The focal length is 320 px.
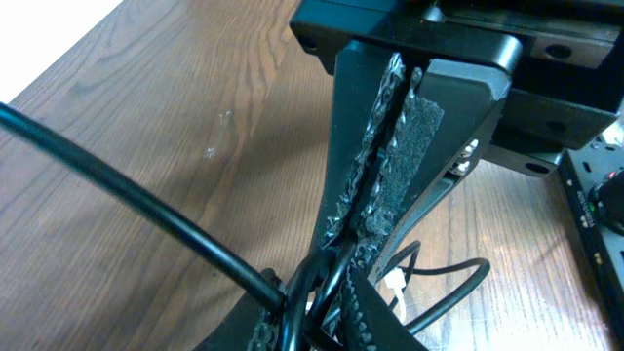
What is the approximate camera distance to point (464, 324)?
28.4cm

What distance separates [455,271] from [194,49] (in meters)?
0.51

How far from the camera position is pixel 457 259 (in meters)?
0.32

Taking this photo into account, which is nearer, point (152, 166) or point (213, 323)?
point (213, 323)

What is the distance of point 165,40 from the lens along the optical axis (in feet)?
1.77

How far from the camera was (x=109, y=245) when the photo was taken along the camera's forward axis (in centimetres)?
32.0

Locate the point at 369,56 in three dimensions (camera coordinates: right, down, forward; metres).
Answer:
(0.017, -0.036, 0.095)

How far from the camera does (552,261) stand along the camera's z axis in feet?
1.05

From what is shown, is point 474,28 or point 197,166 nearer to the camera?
point 474,28

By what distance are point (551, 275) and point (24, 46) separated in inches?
28.67

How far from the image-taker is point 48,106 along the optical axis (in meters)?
0.44

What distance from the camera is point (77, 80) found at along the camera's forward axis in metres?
0.47

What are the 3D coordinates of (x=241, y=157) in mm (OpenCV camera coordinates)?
(-90, -23, 392)

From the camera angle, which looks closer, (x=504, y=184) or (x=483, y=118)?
(x=483, y=118)

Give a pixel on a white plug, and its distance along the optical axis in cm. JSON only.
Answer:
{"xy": [395, 283], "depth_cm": 30.2}

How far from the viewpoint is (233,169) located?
14.98 inches

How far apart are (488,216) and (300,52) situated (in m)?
0.38

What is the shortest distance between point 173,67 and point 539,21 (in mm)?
517
